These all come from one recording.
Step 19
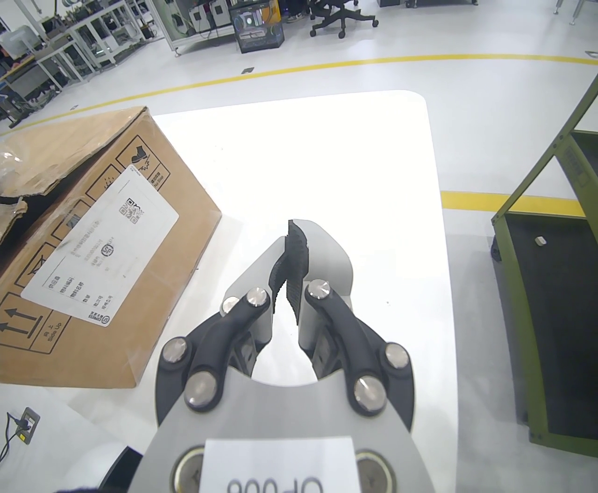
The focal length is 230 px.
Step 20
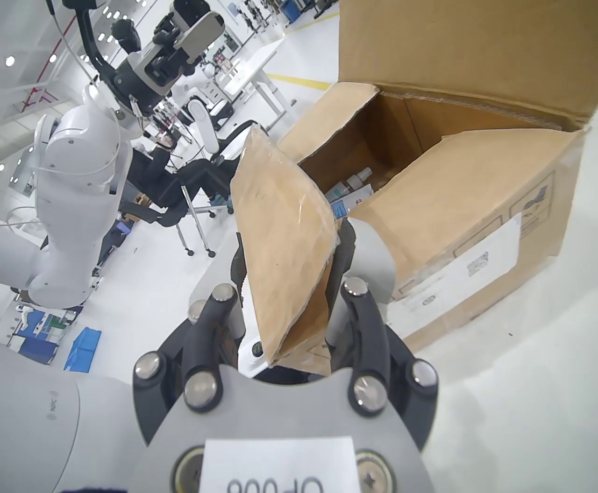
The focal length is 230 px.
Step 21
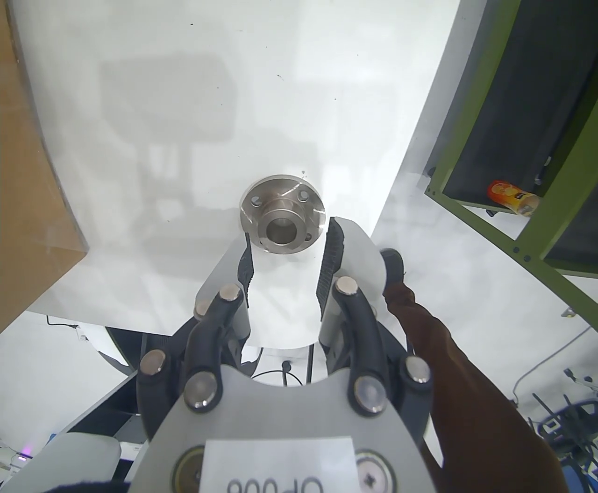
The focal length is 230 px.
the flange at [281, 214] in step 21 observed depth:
0.4 ft
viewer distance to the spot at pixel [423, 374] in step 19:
0.6 ft
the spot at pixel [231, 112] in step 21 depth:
0.4 ft
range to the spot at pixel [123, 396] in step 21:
2.0 ft
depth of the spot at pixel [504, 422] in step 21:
1.3 ft
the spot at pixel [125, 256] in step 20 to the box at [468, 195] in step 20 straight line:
16.2 ft
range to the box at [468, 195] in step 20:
0.4 ft
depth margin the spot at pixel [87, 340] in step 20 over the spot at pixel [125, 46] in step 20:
3.8 ft
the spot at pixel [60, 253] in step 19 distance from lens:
0.5 ft
